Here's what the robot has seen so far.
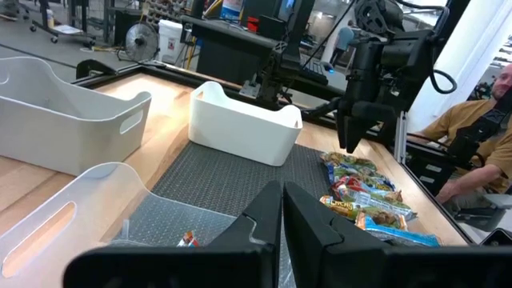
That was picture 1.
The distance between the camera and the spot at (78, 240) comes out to 20.8cm.
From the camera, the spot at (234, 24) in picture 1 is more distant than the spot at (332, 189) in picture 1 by 79.5cm.
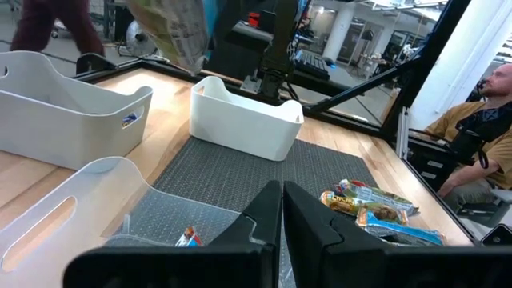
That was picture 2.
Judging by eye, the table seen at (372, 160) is 62.3cm from the camera.
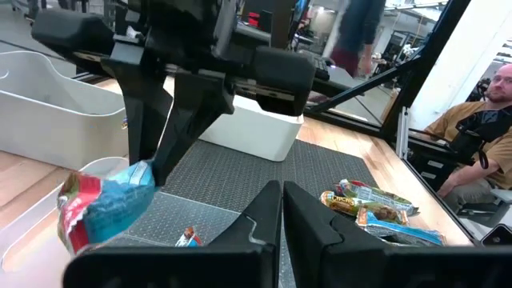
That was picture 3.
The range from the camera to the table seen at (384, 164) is 63.0cm.
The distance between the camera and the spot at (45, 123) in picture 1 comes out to 27.2cm.
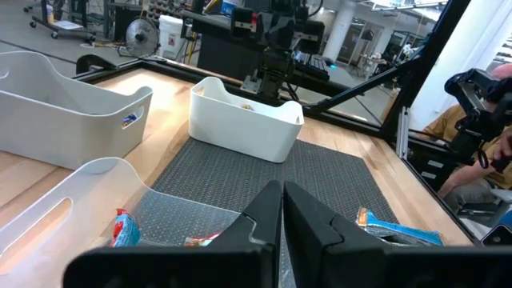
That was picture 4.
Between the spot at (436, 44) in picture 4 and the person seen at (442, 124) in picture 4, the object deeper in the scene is the person seen at (442, 124) in picture 4.
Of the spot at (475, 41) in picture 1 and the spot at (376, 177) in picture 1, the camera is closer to the spot at (376, 177) in picture 1.
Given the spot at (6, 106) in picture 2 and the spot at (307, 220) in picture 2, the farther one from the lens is the spot at (6, 106) in picture 2.
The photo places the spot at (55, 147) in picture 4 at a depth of 30.6cm.
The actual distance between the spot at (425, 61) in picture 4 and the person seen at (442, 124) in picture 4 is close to 104.4cm.
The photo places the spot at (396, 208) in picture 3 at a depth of 39.6cm.
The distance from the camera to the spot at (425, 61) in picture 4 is 65.3cm.
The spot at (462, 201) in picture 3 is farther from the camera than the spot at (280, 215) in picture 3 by 140.7cm.
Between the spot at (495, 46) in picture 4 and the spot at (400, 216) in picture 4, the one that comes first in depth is the spot at (400, 216) in picture 4.
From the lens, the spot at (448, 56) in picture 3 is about 317.6cm away.
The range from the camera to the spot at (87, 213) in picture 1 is 23.1cm.
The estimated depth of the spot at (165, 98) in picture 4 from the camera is 60.0cm.
